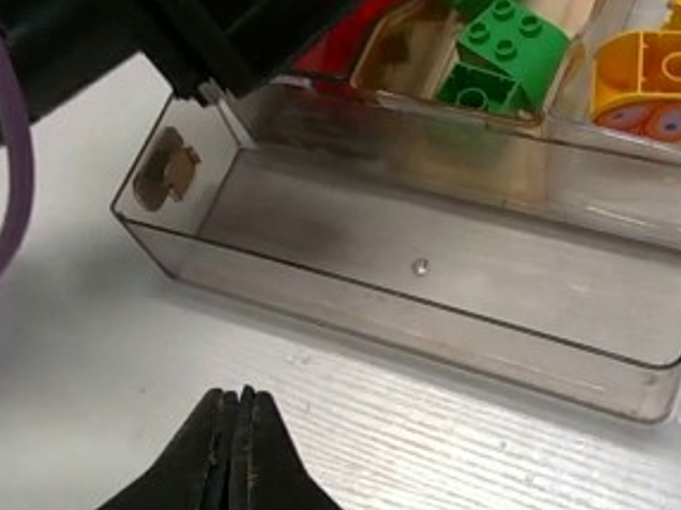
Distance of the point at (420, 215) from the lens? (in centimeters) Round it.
Around 42 cm.
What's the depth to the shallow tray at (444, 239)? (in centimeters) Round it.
Around 41 cm.
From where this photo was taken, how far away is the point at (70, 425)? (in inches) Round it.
Around 16 in.
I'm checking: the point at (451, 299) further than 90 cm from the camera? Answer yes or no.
No.
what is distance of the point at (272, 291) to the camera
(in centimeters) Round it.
Around 42 cm.
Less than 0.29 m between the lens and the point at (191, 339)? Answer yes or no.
No.
